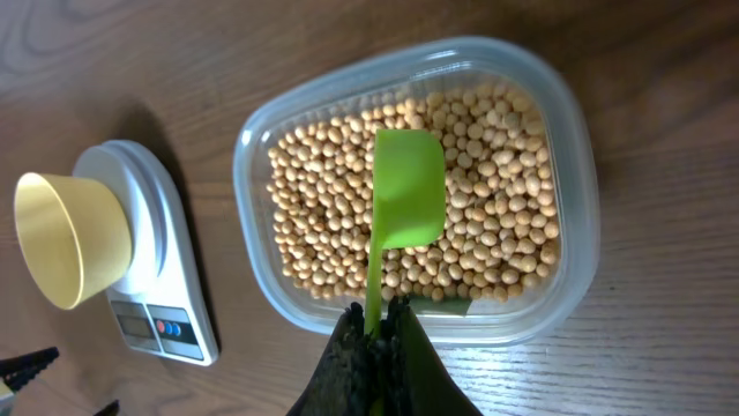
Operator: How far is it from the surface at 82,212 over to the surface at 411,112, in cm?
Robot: 27.5
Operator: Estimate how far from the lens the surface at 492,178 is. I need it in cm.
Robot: 15.9
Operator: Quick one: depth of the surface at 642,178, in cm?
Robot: 16.7
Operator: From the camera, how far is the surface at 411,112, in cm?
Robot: 17.7
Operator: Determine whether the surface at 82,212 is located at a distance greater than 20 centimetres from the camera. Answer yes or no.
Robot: yes
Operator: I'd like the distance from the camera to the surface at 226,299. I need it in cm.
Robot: 33.7
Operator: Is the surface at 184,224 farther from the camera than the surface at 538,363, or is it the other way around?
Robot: surface at 184,224
